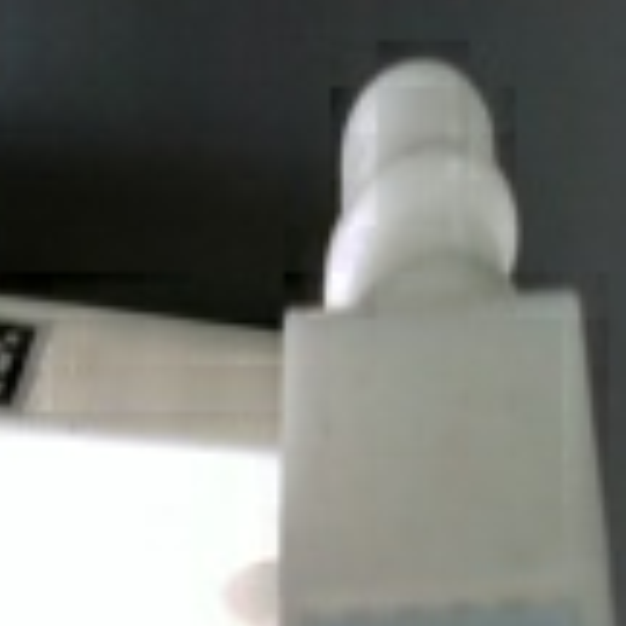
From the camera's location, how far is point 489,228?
0.307 feet

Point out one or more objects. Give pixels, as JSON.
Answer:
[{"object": "leg", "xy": [437, 472]}]

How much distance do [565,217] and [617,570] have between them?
5.2 cm

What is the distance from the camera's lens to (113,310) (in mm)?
189

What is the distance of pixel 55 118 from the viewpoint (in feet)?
0.592

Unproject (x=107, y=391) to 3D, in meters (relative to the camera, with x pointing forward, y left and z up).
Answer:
(0.171, 0.037, -0.008)

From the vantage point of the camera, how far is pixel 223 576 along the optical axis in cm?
20.2

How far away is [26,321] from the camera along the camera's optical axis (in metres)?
0.182

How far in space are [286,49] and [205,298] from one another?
34 millimetres

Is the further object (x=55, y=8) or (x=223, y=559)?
(x=223, y=559)

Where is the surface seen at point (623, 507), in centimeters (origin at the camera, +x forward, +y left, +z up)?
(20.4, -7.1, -2.5)

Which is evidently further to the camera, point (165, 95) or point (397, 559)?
point (165, 95)

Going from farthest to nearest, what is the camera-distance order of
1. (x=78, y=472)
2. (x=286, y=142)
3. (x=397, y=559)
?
(x=286, y=142)
(x=78, y=472)
(x=397, y=559)

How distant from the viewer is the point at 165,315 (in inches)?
7.47

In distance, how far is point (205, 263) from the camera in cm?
18.8

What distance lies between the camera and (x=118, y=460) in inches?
6.35

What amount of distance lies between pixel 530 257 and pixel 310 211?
4.7 centimetres

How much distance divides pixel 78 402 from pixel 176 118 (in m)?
0.037
